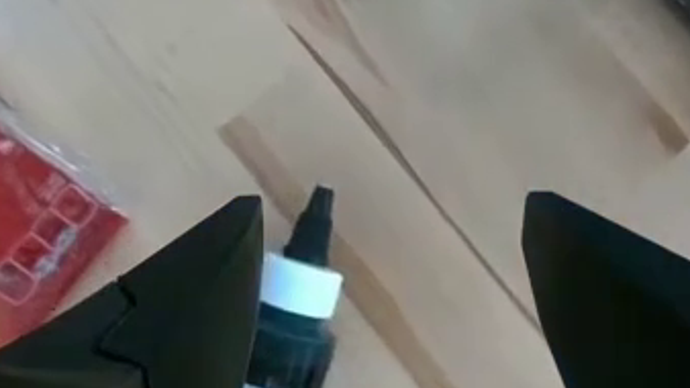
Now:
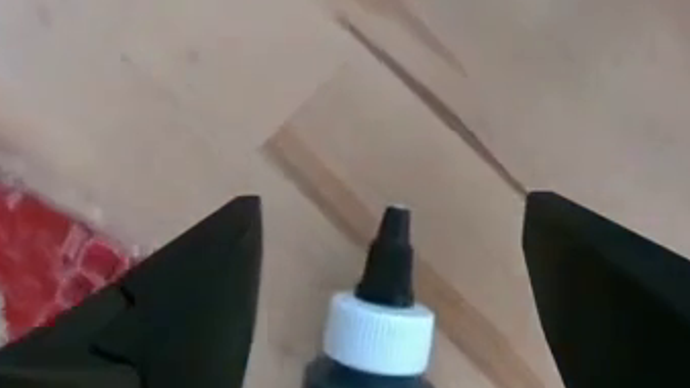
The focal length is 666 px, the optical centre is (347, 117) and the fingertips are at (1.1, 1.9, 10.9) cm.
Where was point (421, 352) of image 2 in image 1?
[330, 301]
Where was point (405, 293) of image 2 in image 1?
[321, 254]
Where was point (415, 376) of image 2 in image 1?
[325, 319]
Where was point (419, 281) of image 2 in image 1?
[333, 246]
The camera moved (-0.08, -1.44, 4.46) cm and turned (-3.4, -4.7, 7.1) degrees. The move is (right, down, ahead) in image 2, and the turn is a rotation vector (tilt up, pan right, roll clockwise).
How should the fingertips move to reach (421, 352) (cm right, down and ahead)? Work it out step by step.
Same point in image 1: (330, 301)
Lens distortion: small
With the camera's turn undone = (330, 301) rotated by (3.4, 4.7, -7.1) degrees = (405, 257)
Shift in y = 257 - 352 = -95 px
Pixels from centre = 257 - 117 = 140 px
Depth = (focal length * move down - pixels from centre * move ahead) / shift = (666 * (-1.44) - 140 * 4.46) / (-95) = (-959.04 - 624.4) / (-95) = -1583.44 / (-95) = 16.7 cm
Right of the camera = (x - centre x) * depth / focal length = (421 - 347) * 16.7 / 666 = 1.9 cm
Down from the camera = (y - centre y) * depth / focal length = (352 - 117) * 16.7 / 666 = 5.9 cm
From the fingertips = (right, down, depth) - fingertips = (1.9, 5.9, 16.7) - (1.1, 1.9, 10.9) = (0.8, 4.0, 5.8) cm
Would closing now pinch that exact spot? no
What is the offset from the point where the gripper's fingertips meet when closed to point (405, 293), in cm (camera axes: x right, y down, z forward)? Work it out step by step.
Same point in image 1: (321, 254)
Lens distortion: small
With the camera's turn undone = (321, 254) rotated by (3.4, 4.7, -7.1) degrees = (390, 212)
Shift in y = 212 - 293 = -81 px
Pixels from centre = 212 - 117 = 95 px
Depth = (focal length * move down - pixels from centre * move ahead) / shift = (666 * (-1.44) - 95 * 4.46) / (-81) = (-959.04 - 423.7) / (-81) = -1382.74 / (-81) = 17.1 cm
Right of the camera = (x - centre x) * depth / focal length = (405 - 347) * 17.1 / 666 = 1.5 cm
Down from the camera = (y - centre y) * depth / focal length = (293 - 117) * 17.1 / 666 = 4.5 cm
From the fingertips = (right, down, depth) - fingertips = (1.5, 4.5, 17.1) - (1.1, 1.9, 10.9) = (0.4, 2.6, 6.2) cm
Would closing now pinch that exact spot? no
